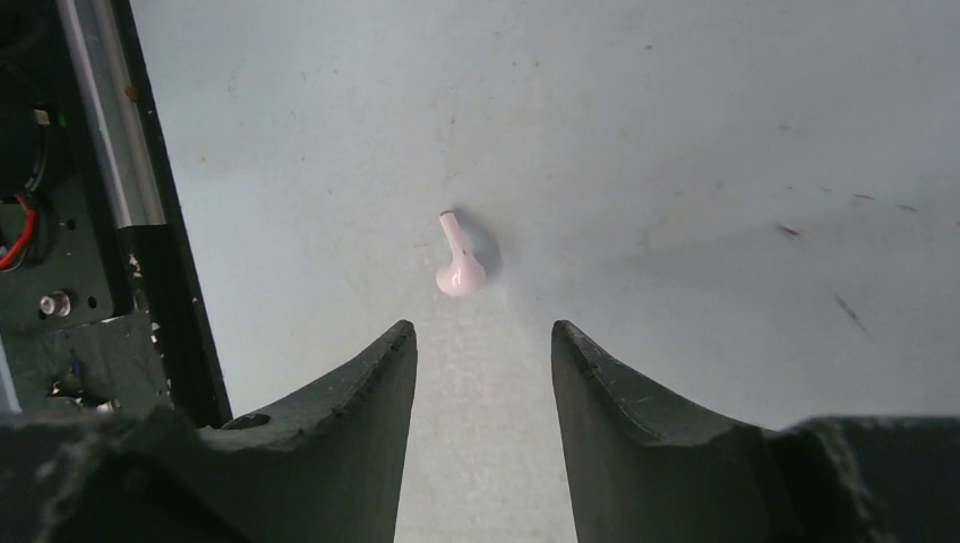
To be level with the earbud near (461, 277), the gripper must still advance 2.9 cm.
